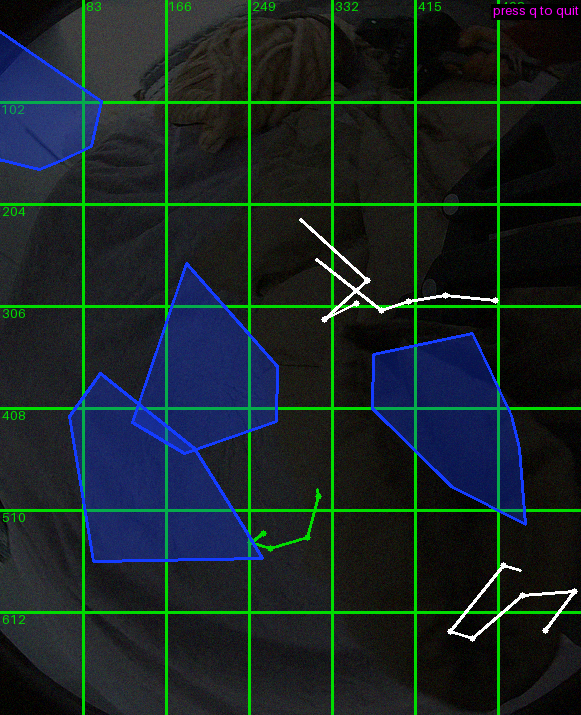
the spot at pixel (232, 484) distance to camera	6.5 inches
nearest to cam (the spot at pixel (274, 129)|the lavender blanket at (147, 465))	the lavender blanket at (147, 465)
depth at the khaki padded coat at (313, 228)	6.6 inches
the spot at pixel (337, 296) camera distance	6.1 inches
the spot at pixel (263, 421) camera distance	7.0 inches
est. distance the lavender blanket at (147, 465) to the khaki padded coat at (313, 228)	8.9 inches
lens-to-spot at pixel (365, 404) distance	3.1 inches
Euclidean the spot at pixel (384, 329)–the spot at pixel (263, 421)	4.7 inches
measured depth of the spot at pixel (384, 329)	3.4 inches
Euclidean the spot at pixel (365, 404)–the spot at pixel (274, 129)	19.9 inches
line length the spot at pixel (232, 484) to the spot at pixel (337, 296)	5.5 inches
